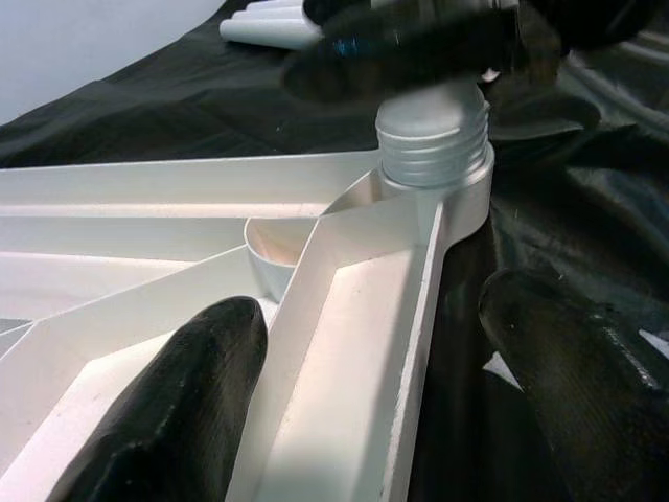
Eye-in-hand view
The estimated depth of the spot at pixel (181, 258) from the camera is 24.4 cm.
The actual distance between the spot at pixel (297, 224) and the spot at pixel (55, 433) is close to 13.9 cm.
The spot at pixel (55, 433) is at a depth of 18.2 cm.
The spot at pixel (307, 75) lies at roughly 16.0 cm from the camera.
The distance from the spot at pixel (181, 258) to the spot at pixel (307, 75) is 13.5 cm.
